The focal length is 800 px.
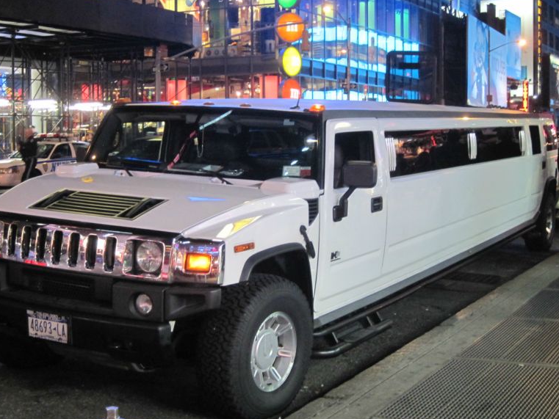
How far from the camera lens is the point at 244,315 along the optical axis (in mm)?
4619

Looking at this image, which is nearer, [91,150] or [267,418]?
[267,418]

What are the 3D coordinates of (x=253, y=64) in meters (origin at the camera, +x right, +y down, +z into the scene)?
(-1.57, -8.58, 47.25)

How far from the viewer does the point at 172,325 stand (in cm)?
461

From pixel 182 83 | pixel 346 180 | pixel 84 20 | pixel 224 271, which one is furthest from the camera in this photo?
pixel 182 83

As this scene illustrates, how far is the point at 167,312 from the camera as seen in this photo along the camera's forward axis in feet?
14.6

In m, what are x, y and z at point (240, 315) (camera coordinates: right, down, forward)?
(-0.23, 0.61, 4.62)

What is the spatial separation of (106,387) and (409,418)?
2.15 meters

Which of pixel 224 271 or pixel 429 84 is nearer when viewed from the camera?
pixel 224 271

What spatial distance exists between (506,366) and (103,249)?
10.1 feet

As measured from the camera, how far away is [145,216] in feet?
15.4

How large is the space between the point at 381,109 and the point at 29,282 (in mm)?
3276

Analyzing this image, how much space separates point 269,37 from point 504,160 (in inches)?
1518

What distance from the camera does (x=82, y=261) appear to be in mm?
4722

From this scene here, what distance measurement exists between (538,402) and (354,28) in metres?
49.0

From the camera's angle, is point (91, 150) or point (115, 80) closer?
point (91, 150)

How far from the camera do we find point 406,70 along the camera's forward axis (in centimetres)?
5990

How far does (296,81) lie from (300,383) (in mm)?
33716

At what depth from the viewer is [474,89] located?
78.5m

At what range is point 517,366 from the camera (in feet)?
19.2

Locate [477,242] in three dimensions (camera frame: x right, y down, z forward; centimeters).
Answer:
(221, 37, 895)

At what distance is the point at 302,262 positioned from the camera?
5328 mm

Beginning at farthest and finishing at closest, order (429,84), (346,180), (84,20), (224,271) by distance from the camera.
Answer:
(429,84) > (84,20) > (346,180) > (224,271)
